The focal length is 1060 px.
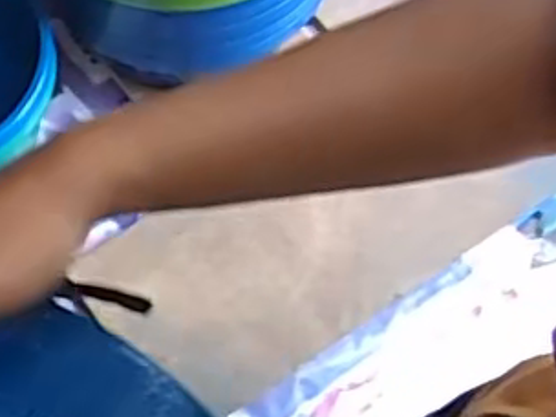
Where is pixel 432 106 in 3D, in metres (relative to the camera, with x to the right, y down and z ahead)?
(0.065, -0.044, 0.465)

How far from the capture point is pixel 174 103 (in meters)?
0.433

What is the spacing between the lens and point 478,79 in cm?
46.1

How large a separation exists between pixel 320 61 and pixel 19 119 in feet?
2.048

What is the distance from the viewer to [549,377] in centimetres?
61.7

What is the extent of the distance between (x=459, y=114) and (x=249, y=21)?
0.602 m

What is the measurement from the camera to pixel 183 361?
1.040m

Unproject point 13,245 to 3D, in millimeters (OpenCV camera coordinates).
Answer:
(-100, 15, 396)

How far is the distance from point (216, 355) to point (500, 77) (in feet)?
2.104

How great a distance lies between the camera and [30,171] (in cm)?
41.8

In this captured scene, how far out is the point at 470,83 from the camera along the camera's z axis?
46.1cm

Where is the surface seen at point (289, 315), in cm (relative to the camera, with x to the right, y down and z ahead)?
(1.0, 10.5, 107.0)

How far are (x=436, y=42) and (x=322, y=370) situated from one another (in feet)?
2.144

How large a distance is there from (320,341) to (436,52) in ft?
2.128

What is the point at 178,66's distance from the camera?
1069 millimetres

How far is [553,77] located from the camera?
460 millimetres

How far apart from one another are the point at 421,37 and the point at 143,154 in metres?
0.129

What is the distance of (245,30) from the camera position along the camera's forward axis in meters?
1.048
